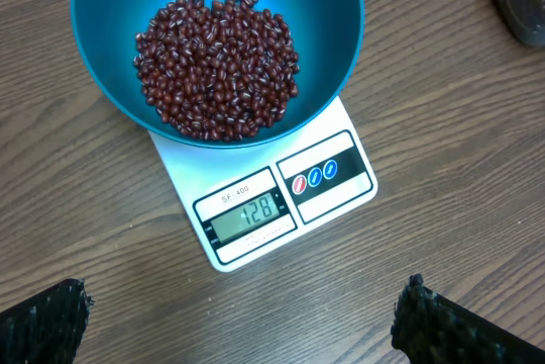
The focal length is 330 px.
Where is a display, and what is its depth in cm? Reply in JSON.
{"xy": [251, 213], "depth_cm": 25.9}
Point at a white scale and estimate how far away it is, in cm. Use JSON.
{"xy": [260, 192], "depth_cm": 26.0}
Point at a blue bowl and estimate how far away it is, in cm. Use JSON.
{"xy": [325, 21], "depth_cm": 22.7}
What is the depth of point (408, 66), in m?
0.304
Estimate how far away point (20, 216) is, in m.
0.262
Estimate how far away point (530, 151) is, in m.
0.306
